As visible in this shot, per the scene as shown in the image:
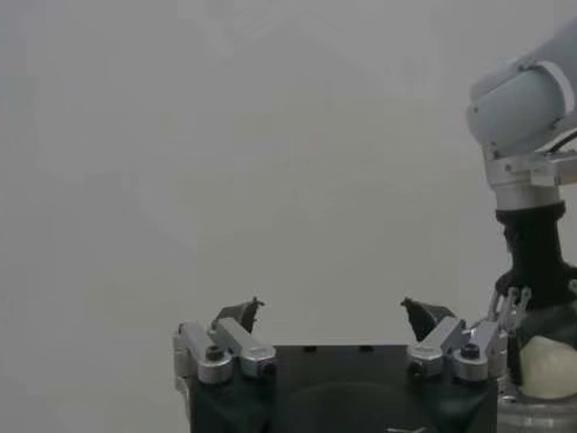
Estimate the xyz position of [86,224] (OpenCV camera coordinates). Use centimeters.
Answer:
(-29.6, 1.1, 58.3)

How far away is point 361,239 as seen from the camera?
1.933 feet

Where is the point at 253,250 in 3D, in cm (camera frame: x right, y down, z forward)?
(-5.2, 5.0, 58.6)

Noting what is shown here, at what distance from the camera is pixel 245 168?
23.08 inches

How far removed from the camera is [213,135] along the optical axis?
585 mm

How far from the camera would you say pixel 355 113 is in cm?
59.0

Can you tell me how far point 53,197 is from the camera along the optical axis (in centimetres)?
58.2

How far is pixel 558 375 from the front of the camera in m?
0.386

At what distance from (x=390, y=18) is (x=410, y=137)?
188 mm

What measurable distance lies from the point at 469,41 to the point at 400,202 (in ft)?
0.920

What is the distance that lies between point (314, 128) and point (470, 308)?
14.84 inches

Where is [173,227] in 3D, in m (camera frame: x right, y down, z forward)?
(-0.169, 0.016, 0.583)

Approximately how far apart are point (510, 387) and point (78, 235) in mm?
609

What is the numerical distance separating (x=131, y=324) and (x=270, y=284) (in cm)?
21.3

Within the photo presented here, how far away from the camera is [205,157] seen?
0.585 metres

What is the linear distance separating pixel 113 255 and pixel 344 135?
0.389 meters

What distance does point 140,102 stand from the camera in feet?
1.914

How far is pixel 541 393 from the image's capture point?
391 millimetres
